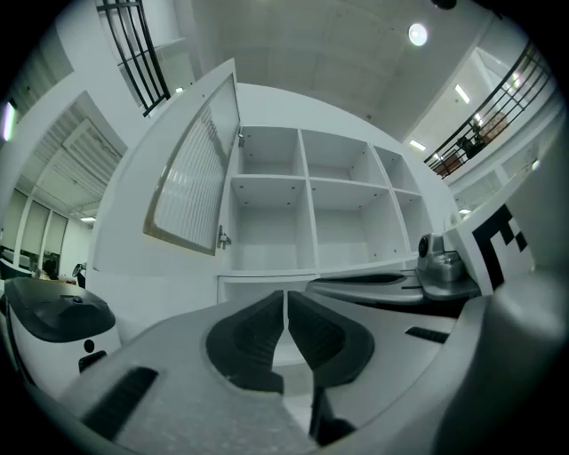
[request] I'd like to know which is nearer the camera: the spot at pixel x=404, y=183 or the spot at pixel x=271, y=103.
[reply] The spot at pixel x=404, y=183
[request] How far does the spot at pixel x=244, y=196 lie from the point of view of this shot? I need it in cm.
[reply] 55.2cm
[request] Which lies at the greater depth: the spot at pixel x=357, y=178 or the spot at pixel x=389, y=131?
[reply] The spot at pixel x=389, y=131
[request] What depth does the camera see the spot at pixel x=241, y=105 at? I need it in cm.
[reply] 102.3cm
[request] Depth estimate for the spot at pixel x=397, y=187, please. I need it in cm.
[reply] 70.6cm
[request] What's the straight distance from the spot at pixel x=397, y=187 over to the spot at pixel x=404, y=183? I need it in cm.
[reply] 5.5cm
